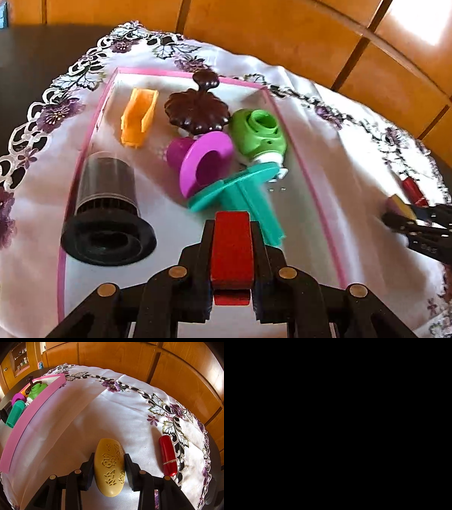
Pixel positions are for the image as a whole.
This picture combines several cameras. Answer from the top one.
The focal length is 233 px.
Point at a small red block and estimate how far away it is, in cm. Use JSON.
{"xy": [232, 250], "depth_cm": 8.7}
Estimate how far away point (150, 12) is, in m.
0.388
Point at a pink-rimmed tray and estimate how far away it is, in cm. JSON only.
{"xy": [298, 211], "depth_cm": 20.3}
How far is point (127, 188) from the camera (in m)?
0.131
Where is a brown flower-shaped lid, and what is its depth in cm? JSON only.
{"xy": [196, 106], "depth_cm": 20.4}
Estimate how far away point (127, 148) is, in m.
0.197
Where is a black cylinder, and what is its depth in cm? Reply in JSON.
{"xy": [106, 208], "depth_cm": 11.1}
